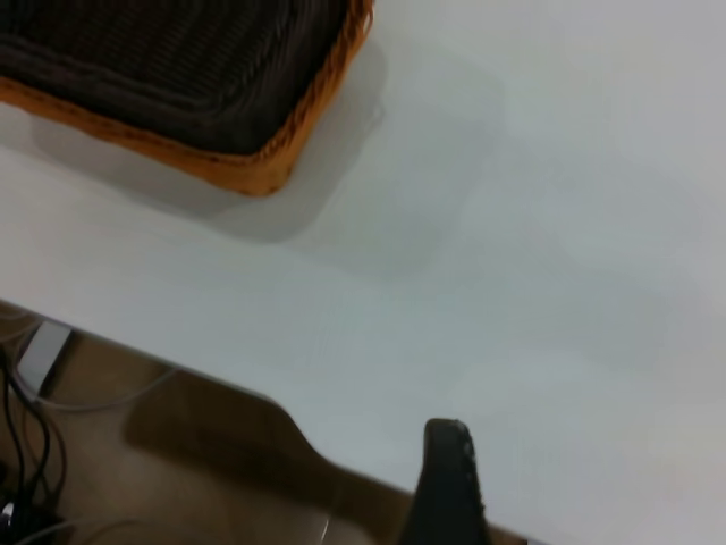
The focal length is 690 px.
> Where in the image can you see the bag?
not in frame
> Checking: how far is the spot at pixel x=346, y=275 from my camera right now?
44.6 cm
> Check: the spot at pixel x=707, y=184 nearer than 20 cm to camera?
no
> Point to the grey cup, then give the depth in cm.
not found
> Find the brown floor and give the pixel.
x=170, y=453
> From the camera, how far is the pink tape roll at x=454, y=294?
not in frame
